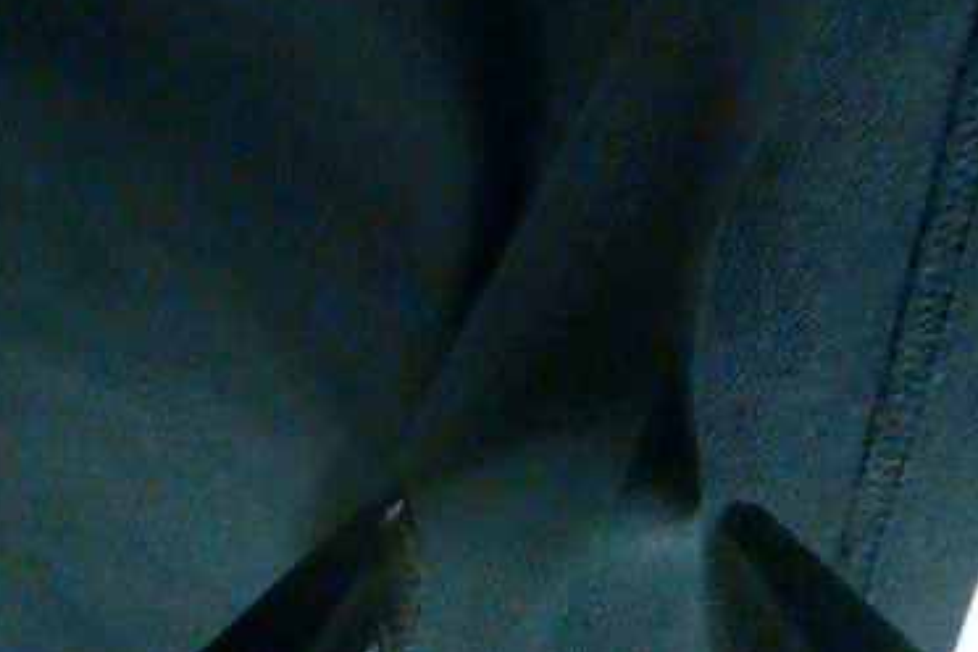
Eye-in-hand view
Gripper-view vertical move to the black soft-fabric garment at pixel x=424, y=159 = up
